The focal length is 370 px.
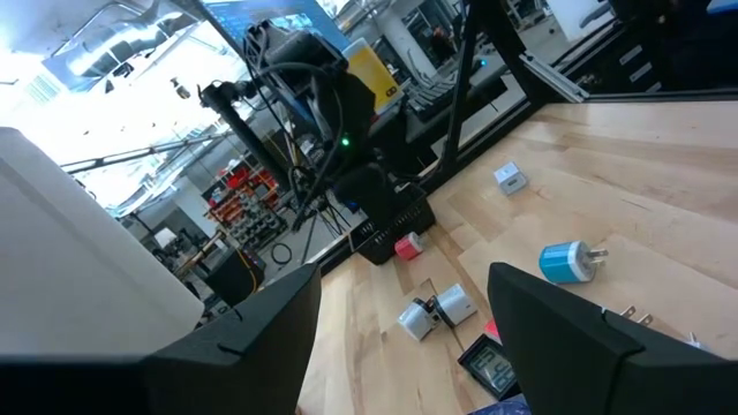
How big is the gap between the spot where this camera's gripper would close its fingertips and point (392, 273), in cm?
47.6

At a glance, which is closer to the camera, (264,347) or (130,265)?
(264,347)

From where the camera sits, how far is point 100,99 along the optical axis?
3.56m

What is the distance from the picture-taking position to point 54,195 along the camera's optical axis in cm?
31.9

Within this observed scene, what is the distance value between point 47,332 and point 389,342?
0.31m

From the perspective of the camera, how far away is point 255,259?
4227 mm

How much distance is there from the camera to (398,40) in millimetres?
3991

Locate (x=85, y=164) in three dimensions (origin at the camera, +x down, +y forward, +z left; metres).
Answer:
(-0.462, 3.626, 2.810)

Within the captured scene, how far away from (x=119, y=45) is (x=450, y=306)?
13.743 ft

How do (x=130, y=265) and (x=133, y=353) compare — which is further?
(x=130, y=265)

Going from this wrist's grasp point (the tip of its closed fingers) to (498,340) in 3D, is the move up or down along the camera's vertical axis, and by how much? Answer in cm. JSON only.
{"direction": "down", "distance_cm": 9.0}

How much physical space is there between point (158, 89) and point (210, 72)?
0.53m

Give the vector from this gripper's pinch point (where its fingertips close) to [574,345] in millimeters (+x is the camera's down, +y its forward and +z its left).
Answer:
(6, -41, -27)

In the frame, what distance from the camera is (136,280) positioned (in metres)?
0.34

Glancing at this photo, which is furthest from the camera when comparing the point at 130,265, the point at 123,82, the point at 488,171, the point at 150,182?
the point at 150,182

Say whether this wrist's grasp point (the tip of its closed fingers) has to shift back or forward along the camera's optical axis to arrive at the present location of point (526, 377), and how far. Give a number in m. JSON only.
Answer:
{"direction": "back", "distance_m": 0.024}

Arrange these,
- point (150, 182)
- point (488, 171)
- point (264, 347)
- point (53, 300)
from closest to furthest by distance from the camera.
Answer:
1. point (264, 347)
2. point (53, 300)
3. point (488, 171)
4. point (150, 182)

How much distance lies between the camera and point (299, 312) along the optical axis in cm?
8.4

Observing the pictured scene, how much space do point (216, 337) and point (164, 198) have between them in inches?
173.71

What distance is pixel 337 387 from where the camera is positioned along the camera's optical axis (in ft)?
1.42

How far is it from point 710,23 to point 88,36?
13.868ft

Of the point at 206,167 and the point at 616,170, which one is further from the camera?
the point at 206,167

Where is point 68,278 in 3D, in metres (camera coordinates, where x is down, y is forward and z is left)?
(0.054, 0.298, 0.245)

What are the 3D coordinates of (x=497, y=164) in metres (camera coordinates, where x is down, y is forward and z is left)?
(-0.082, 0.649, -0.218)

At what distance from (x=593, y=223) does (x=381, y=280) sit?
1.040ft

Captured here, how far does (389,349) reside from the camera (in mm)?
426

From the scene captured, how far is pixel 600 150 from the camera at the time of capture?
1.514ft
